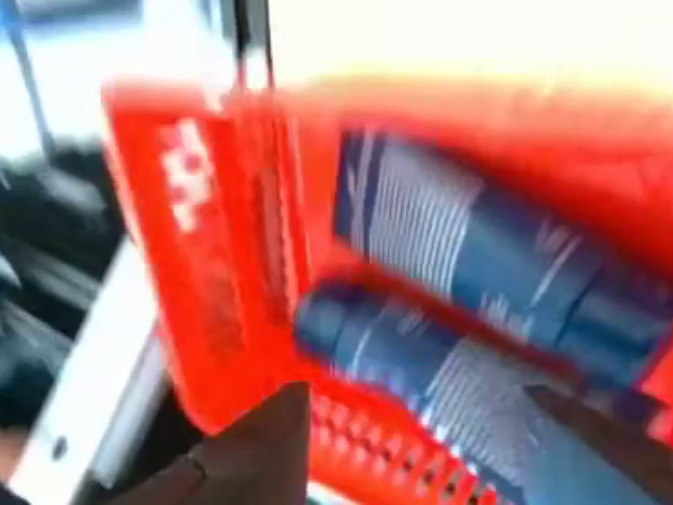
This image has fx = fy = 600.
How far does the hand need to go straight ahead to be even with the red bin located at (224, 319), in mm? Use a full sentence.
Projected onto the approach axis, the distance from the fingertips to the red bin located at (224, 319) comes to 66 mm.
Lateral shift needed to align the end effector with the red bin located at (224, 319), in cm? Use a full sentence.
In the left-right direction, the red bin located at (224, 319) is displaced from the claw by 4.7 cm to the left.
